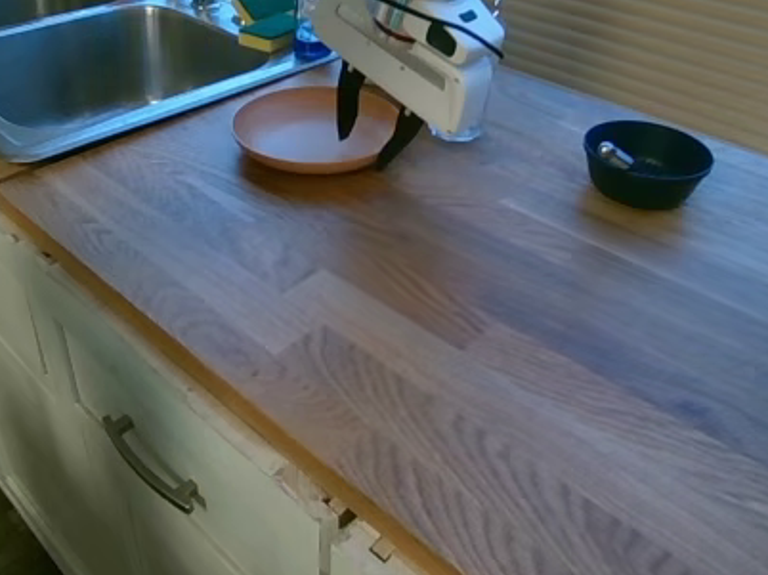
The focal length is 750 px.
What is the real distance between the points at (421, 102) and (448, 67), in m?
0.06
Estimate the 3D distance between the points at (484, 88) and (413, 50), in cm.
7.3
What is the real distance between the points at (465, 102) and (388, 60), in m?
0.09
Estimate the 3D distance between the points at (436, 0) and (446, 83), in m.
0.08
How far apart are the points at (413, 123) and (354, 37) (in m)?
0.10
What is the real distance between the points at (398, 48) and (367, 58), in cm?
3.9
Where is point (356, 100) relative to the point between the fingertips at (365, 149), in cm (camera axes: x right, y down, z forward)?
-1.1, -5.0, -2.1
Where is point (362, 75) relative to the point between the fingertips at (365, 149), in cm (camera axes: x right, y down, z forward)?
-0.6, -7.2, -4.5
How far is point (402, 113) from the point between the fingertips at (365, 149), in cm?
8.6
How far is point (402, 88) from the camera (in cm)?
70.8
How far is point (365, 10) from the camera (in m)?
0.70
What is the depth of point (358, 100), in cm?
78.6
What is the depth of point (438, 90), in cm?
67.8
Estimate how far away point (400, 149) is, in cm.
75.8
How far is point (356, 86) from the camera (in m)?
0.77
